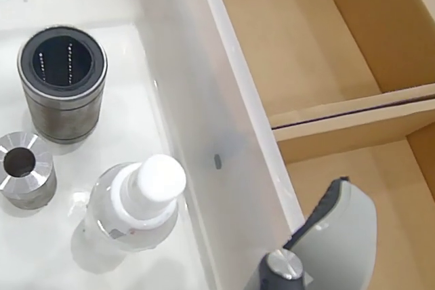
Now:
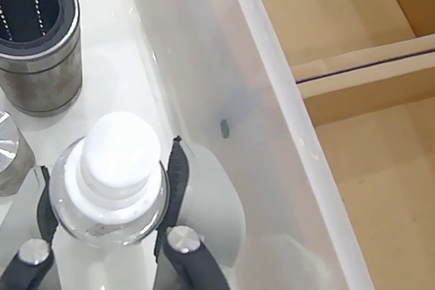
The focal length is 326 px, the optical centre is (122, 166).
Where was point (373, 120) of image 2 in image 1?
[342, 159]
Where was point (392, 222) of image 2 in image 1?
hidden
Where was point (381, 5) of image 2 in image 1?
[351, 62]
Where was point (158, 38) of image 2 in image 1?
[164, 83]
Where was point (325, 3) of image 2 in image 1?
[303, 59]
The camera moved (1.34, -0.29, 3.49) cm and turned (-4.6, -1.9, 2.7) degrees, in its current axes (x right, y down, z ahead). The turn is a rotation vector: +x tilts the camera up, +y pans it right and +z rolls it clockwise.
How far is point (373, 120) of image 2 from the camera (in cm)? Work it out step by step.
In image 1: (342, 159)
Lens distortion: too large to triangulate
Depth by eye: about 22.3 cm
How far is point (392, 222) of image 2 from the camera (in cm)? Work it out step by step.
In image 1: hidden, so can't triangulate
Depth by eye: about 20.8 cm
